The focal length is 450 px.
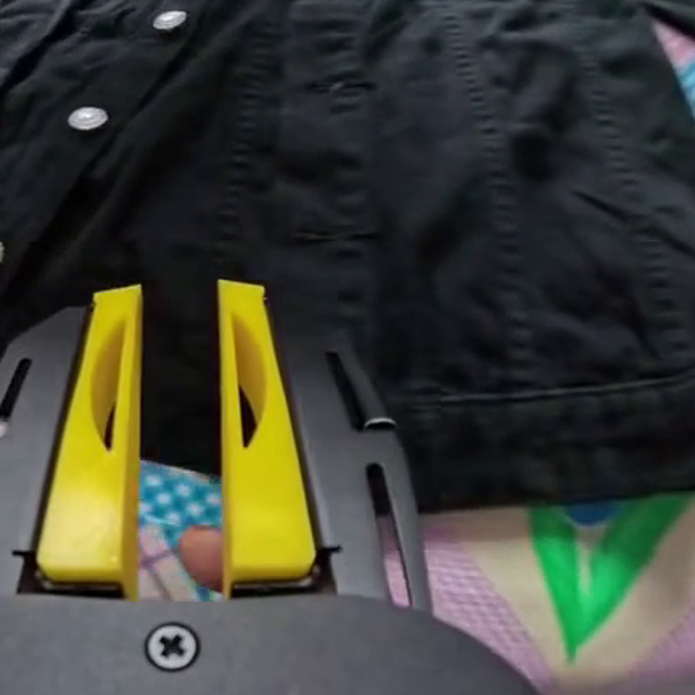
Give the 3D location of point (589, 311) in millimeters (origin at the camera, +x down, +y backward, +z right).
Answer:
(-18, -264, 148)

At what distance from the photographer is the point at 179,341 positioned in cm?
25.7

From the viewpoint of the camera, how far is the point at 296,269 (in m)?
0.269

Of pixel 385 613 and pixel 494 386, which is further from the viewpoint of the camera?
pixel 494 386

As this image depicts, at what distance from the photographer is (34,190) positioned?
0.272m

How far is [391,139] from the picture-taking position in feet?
0.969

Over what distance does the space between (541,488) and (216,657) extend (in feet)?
0.821

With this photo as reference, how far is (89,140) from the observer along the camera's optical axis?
0.941ft

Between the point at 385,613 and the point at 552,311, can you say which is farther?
the point at 552,311

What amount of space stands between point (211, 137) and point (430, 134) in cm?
15.6

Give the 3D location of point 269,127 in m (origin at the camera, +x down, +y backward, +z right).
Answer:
(-0.157, -0.299, -0.049)

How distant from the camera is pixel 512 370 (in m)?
0.261

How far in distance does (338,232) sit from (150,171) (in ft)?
0.473

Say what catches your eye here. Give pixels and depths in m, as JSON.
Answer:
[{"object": "black denim jacket", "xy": [377, 163], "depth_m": 0.290}]

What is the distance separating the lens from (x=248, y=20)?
1.099 feet

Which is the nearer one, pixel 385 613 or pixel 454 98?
pixel 385 613

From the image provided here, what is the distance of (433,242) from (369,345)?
7.5 cm

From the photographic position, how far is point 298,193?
11.15 inches
